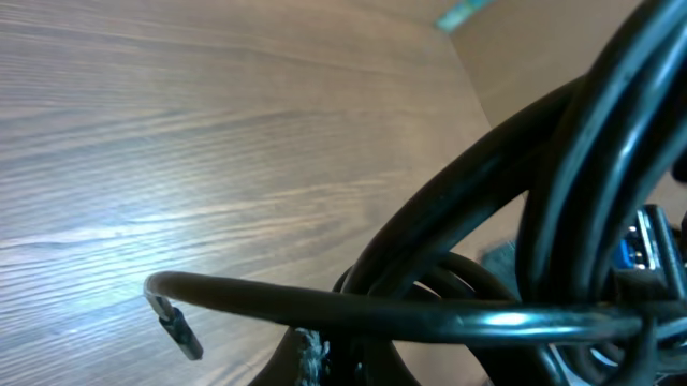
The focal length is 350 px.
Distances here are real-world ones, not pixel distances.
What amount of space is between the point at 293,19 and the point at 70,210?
439 mm

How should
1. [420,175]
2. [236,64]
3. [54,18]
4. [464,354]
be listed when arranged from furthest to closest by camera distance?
[420,175], [464,354], [236,64], [54,18]

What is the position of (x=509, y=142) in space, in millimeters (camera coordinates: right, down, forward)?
(34, -11, 73)

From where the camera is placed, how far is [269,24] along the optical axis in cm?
54.2

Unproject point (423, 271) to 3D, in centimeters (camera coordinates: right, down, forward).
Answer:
(1.9, 1.8, 8.2)

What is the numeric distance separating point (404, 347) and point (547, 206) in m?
0.463

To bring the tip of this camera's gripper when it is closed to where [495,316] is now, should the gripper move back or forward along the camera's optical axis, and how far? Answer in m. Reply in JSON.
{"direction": "back", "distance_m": 0.034}

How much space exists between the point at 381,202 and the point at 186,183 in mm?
292

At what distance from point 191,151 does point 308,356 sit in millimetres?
378

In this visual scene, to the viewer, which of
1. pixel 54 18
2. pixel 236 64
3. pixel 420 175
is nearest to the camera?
pixel 54 18

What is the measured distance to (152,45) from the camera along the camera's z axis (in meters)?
0.410

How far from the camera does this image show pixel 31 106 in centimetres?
31.7

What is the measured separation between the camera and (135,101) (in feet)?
1.231

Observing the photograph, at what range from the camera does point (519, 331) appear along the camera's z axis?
62 millimetres

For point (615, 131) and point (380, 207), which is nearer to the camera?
point (615, 131)

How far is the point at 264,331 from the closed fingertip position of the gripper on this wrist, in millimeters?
313

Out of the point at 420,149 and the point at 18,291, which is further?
the point at 420,149

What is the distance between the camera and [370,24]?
0.724 metres

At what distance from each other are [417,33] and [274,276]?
0.694 metres

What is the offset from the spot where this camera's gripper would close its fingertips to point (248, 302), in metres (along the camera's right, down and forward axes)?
(-0.018, -0.012, -0.026)

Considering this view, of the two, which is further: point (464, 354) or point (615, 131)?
point (464, 354)

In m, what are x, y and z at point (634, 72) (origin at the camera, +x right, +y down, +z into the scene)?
(0.053, -0.022, 0.062)

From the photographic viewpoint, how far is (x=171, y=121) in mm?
392

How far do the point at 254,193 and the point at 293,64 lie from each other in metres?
0.234

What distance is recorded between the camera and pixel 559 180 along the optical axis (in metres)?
0.068

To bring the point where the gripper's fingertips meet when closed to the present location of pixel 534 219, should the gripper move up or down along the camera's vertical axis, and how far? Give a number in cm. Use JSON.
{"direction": "up", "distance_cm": 2.8}

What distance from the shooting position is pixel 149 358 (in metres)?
0.305
